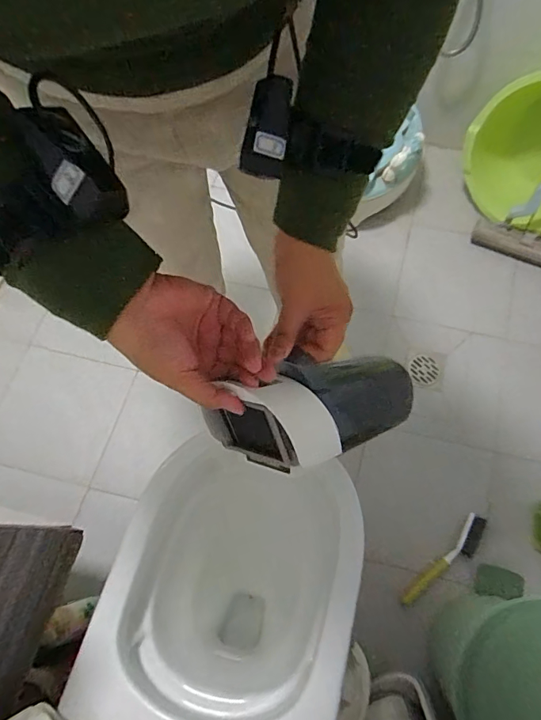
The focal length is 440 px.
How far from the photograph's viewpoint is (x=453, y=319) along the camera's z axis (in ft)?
3.775

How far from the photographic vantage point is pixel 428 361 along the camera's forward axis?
1.085 m

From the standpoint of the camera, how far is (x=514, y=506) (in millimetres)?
905

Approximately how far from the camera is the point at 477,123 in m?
1.075

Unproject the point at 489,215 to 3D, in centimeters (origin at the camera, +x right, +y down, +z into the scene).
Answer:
(60.3, -39.3, 115.6)

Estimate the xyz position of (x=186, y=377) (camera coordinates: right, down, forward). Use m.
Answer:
(-0.061, 0.014, 0.350)

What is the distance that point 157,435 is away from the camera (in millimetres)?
1109

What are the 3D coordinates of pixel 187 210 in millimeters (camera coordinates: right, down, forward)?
(-106, -202, 630)

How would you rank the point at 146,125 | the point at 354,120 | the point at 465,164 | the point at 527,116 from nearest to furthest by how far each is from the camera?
the point at 354,120 < the point at 146,125 < the point at 527,116 < the point at 465,164

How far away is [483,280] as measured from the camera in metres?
1.157

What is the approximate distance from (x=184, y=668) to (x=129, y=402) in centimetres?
62.4

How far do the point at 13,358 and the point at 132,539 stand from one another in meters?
0.749

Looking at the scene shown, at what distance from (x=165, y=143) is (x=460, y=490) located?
883mm

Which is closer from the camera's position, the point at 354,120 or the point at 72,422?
the point at 354,120

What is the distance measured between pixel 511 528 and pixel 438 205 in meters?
0.887

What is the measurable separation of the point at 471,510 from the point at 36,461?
1.027 meters

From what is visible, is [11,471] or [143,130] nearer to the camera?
[143,130]

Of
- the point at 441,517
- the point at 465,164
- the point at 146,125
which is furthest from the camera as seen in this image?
the point at 465,164

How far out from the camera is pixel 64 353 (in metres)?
1.196

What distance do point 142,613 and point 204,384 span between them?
0.499 meters

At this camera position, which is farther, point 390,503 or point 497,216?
point 497,216

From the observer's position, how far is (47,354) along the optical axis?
1.199 m

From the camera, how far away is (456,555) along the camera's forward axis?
35.04 inches
